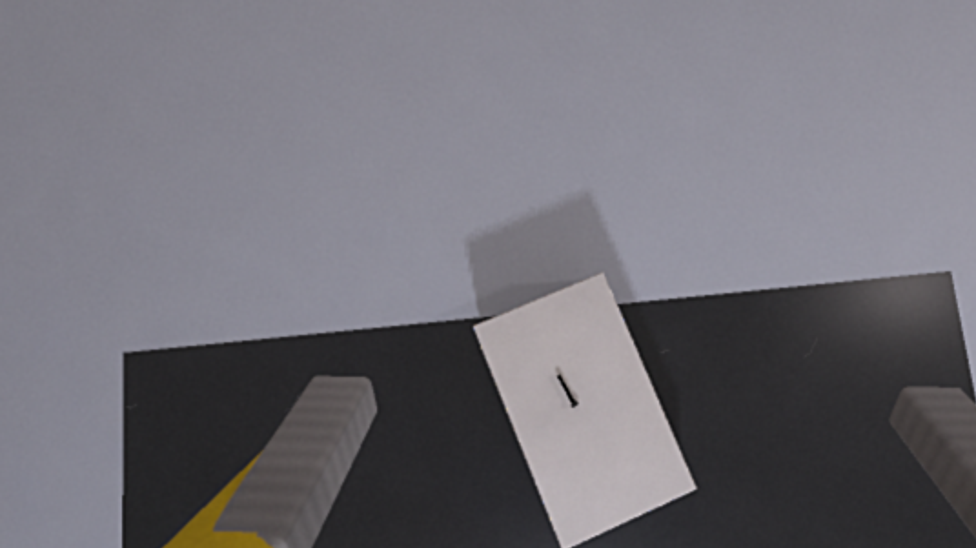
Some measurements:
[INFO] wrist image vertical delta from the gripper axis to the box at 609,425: Down 169 millimetres
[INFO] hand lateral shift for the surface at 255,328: Left 223 millimetres
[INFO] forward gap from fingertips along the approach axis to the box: 163 millimetres
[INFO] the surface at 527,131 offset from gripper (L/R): Left 43 millimetres
